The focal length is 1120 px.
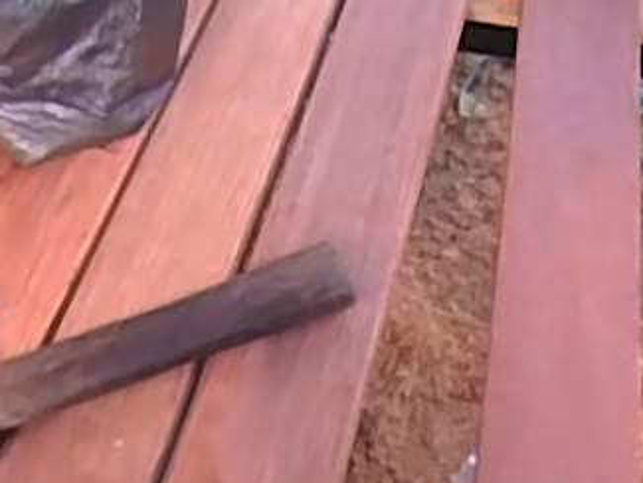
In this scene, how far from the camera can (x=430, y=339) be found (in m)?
1.569

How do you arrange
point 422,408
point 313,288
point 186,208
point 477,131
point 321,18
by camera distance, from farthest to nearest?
point 477,131
point 422,408
point 321,18
point 186,208
point 313,288

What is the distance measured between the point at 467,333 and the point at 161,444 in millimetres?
1018

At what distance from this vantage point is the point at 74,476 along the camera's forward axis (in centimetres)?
61.3

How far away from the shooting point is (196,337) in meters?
0.633

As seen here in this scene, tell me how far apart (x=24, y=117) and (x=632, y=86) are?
1.363ft

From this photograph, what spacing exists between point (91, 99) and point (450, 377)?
2.972ft

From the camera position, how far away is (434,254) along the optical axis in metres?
1.650

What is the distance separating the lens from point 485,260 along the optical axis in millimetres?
1675

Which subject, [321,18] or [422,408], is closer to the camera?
[321,18]

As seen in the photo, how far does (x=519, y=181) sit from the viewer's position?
70.5 centimetres

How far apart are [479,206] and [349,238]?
104.8cm

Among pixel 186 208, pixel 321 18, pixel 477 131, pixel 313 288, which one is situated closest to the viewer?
pixel 313 288

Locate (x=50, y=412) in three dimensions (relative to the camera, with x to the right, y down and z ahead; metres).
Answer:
(-0.147, 0.093, 0.628)

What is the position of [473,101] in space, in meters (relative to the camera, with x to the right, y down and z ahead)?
(0.253, -0.231, 1.850)

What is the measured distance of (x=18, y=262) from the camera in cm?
70.1

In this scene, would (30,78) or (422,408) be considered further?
(422,408)

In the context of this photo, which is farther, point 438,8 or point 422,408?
point 422,408

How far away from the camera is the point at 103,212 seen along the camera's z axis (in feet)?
2.355

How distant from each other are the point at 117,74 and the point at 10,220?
4.61 inches

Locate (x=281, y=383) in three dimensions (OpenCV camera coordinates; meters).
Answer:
(-0.022, 0.079, 0.643)

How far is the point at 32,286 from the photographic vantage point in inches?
27.17

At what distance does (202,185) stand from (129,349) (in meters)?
0.139
